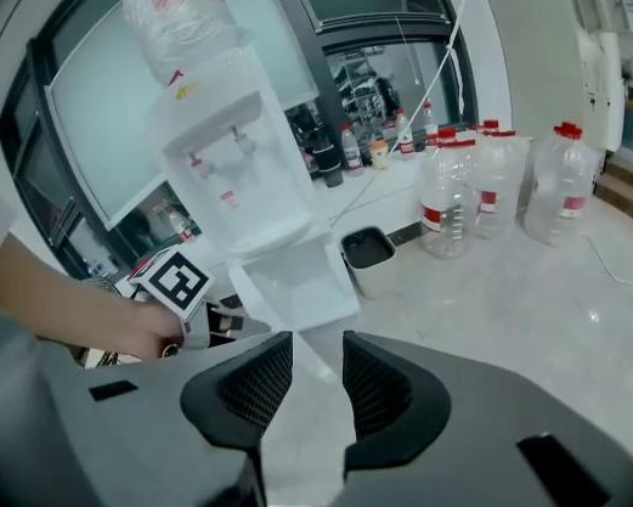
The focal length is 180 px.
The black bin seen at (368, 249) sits 75 centimeters from the camera.
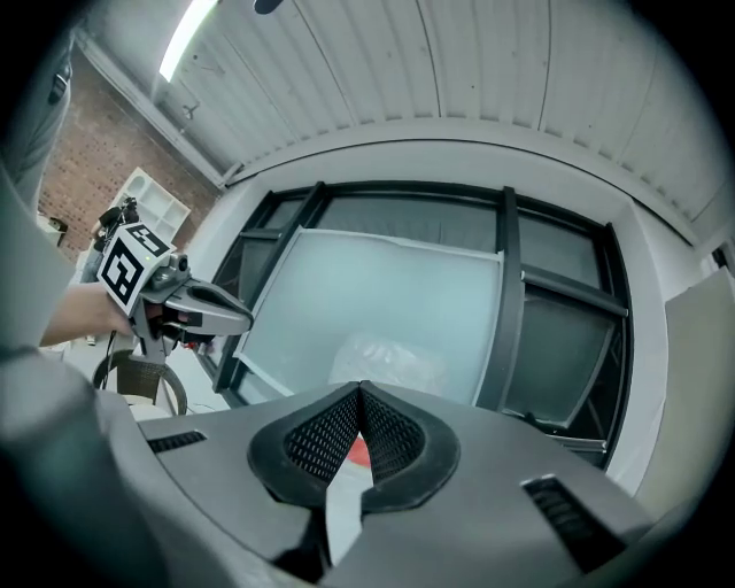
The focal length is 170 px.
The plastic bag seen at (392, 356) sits 31 centimeters from the camera.
